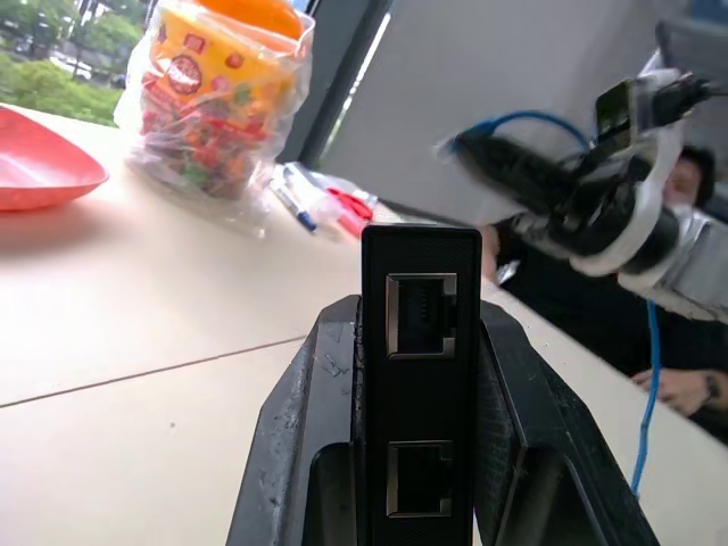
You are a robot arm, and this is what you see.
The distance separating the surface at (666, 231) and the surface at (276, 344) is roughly 10.1 inches.
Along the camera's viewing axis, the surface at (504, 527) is 2.5 inches out.
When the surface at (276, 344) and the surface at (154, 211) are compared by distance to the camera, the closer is the surface at (276, 344).
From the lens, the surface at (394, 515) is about 2.9 inches away.
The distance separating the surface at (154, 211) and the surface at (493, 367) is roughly 15.3 inches.
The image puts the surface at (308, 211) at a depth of 22.6 inches.
